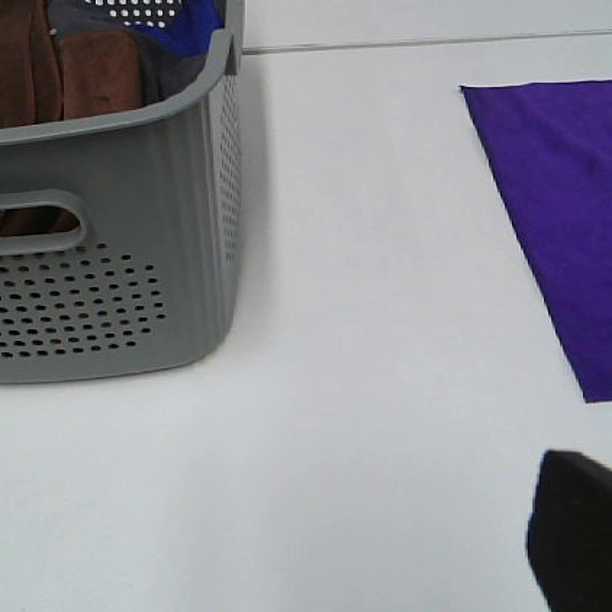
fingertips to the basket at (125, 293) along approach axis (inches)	10.3
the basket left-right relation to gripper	left
